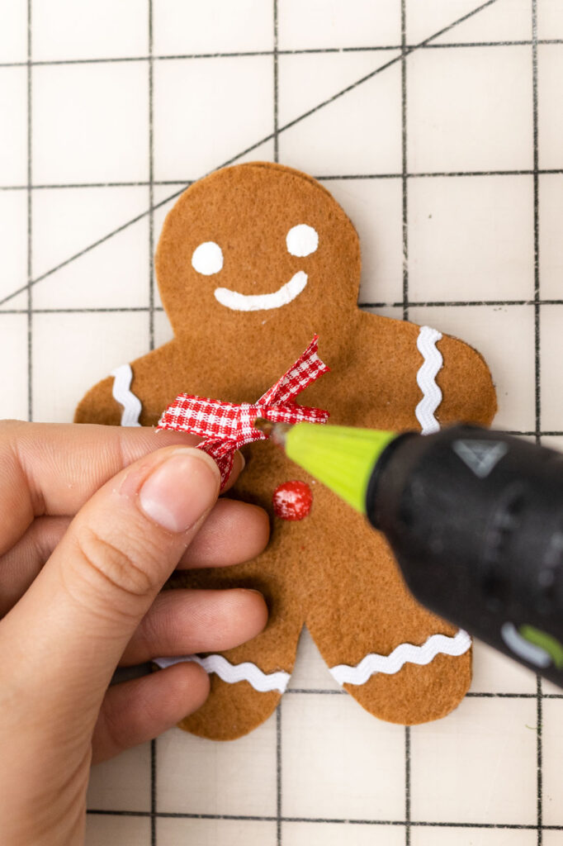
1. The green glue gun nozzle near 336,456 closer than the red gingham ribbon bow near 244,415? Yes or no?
Yes.
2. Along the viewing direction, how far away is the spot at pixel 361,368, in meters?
0.200
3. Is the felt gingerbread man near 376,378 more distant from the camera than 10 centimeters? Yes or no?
Yes.
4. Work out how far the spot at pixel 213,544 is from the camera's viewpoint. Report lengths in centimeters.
19.6
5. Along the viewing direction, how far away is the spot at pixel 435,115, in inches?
8.2
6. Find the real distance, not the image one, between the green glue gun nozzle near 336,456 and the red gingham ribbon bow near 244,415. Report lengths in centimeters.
4.3
